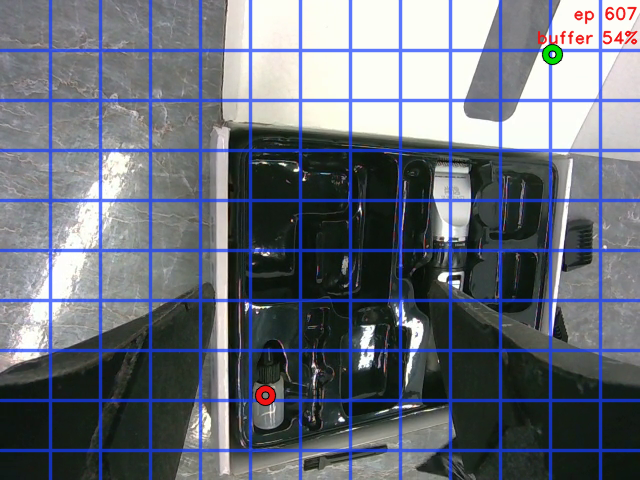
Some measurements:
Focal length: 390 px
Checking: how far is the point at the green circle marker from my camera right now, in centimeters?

Measured from the camera, the point at the green circle marker is 25.4 cm away.

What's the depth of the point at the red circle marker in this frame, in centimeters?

Relative to the camera, the point at the red circle marker sits at a depth of 24.4 cm.

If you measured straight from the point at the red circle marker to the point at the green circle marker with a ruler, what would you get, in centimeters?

The 3D distance between the point at the red circle marker and the point at the green circle marker comes to 28.7 cm.

